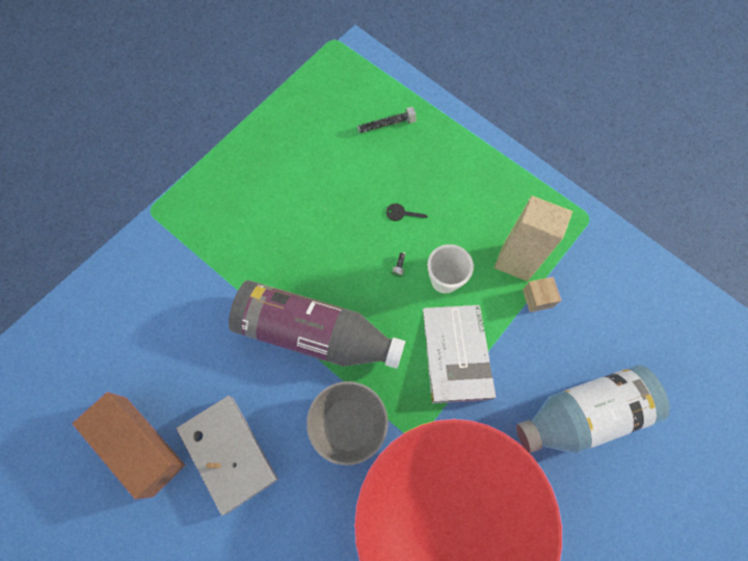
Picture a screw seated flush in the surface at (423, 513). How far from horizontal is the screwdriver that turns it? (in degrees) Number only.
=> 90
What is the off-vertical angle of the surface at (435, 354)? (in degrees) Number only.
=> 78
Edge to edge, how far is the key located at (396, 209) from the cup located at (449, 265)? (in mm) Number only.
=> 66
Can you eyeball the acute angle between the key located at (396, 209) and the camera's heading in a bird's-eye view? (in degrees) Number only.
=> 90
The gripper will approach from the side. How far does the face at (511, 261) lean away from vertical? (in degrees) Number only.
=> 0
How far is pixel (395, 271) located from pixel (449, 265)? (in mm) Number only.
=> 63
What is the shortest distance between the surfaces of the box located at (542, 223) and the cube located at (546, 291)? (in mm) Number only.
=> 8
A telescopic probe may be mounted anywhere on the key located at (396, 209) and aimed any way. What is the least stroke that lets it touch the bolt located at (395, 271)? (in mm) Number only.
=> 44
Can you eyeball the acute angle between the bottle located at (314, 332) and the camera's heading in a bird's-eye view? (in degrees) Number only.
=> 73
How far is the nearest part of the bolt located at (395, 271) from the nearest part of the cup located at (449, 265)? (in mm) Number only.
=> 30
